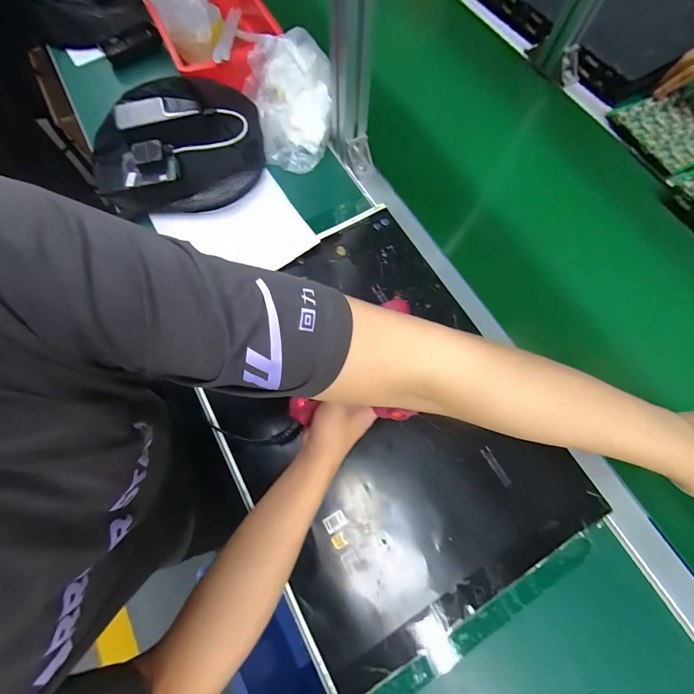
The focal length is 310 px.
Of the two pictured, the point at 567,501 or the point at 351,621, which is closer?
the point at 351,621

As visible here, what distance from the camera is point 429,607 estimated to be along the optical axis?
0.33 m

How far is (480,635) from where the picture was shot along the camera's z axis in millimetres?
321

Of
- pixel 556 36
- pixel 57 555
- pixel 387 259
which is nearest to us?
pixel 57 555

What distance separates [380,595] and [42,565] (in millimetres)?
298

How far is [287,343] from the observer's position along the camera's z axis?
0.587 ft

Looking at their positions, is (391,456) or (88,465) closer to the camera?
(88,465)

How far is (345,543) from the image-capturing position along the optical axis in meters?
0.34

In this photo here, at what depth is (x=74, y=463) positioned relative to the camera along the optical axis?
6.66 inches

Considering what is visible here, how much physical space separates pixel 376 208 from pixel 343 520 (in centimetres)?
43.4

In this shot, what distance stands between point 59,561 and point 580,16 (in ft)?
2.98

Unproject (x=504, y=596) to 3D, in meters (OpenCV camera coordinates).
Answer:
(0.168, 0.267, 0.330)

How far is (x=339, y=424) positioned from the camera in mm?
324

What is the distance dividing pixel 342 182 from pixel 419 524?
0.49 metres

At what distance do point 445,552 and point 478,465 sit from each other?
10.3cm

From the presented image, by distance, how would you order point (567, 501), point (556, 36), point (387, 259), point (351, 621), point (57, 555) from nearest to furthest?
point (57, 555) < point (351, 621) < point (567, 501) < point (387, 259) < point (556, 36)

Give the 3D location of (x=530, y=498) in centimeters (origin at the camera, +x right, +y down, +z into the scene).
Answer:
(21.3, 17.6, 36.0)

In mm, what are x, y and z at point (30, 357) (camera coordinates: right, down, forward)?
(-131, 4, 128)

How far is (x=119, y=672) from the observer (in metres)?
0.25

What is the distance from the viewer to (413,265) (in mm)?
456

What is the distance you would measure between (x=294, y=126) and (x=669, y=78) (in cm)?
63.3

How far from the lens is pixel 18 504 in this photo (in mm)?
150

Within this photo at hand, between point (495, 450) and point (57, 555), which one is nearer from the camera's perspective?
point (57, 555)
